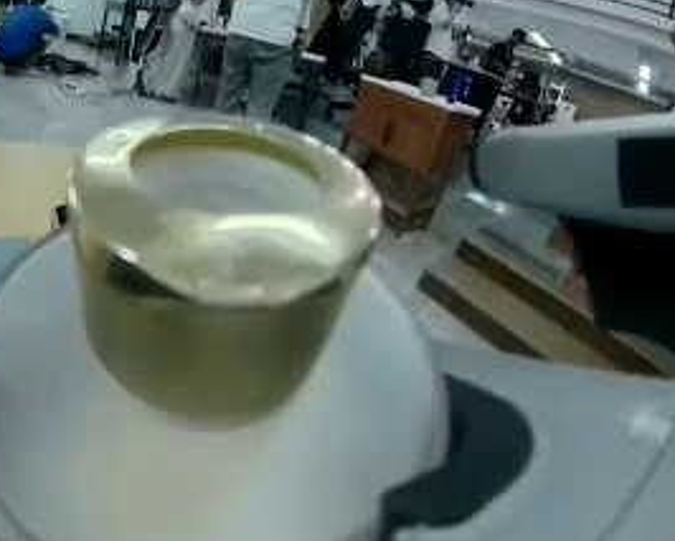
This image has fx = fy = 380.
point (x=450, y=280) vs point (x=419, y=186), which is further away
Point (x=419, y=186).
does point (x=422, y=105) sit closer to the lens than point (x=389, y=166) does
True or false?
True.
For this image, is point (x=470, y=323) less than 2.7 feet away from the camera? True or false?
False.
